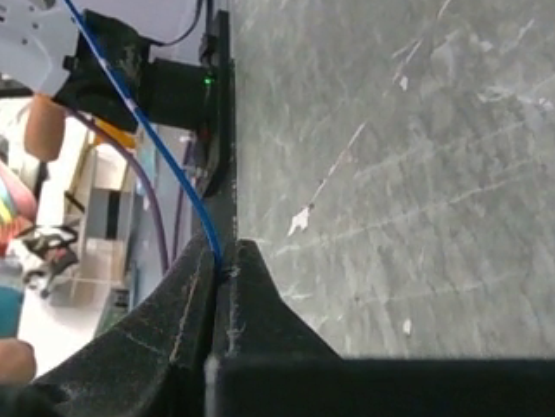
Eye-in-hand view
Query: Can you tell how far the surface at (248, 180) is from the camera?
Result: It's 580 mm away.
Query: Farther one, the surface at (230, 94) or the surface at (441, 308)?
Result: The surface at (230, 94) is farther.
Query: Is the surface at (270, 52) or is the surface at (503, 211) the farther one from the camera?
Result: I'd go with the surface at (270, 52).
Query: Camera distance of the surface at (516, 63)?
Result: I'd say 268 mm.
Query: Not the pixel distance, the real one: how far is the surface at (441, 308) from the surface at (248, 180)?
Result: About 308 mm apart.
